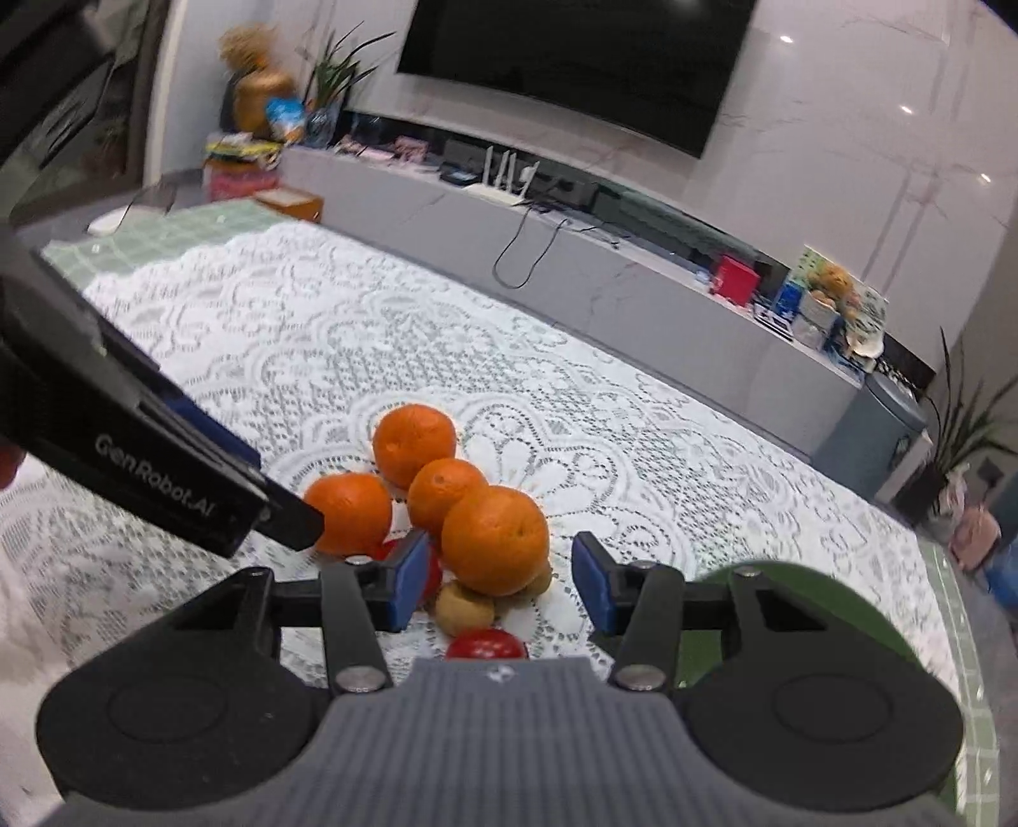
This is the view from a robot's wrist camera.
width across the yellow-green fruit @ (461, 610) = 1.0 in
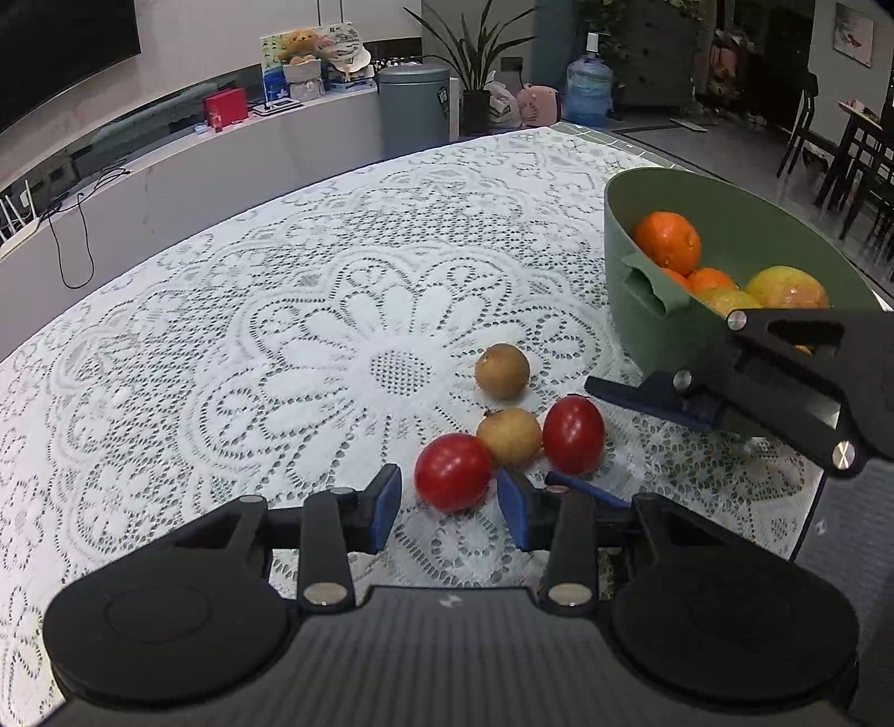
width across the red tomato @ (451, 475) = 1.2 in
